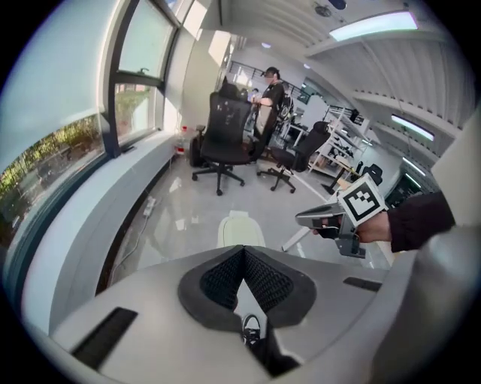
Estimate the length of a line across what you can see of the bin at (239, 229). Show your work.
Actual span ≈ 21.5 cm
Opposite edges: (218, 228), (260, 228)
Apparent span = 260 − 218 = 42 px
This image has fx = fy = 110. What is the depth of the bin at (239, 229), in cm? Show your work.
Depth = focal length × actual span ÷ apparent span = 110 × 21.5 ÷ 42 = 56.3 cm
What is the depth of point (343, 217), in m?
0.165
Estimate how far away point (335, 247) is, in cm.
111.2
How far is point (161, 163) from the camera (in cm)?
114.2
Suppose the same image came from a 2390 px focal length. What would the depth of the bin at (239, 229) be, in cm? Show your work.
Depth = focal length × actual span ÷ apparent span = 2390 × 21.5 ÷ 42 = 1223.5 cm
